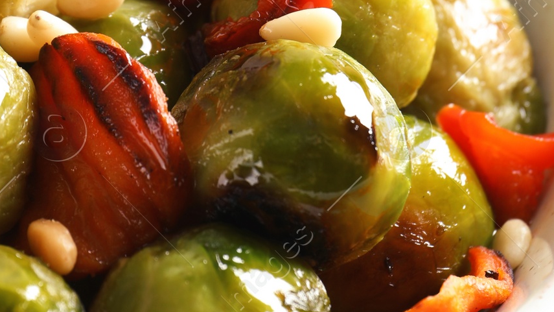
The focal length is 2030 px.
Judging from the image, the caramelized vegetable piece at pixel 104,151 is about 1 inch long.
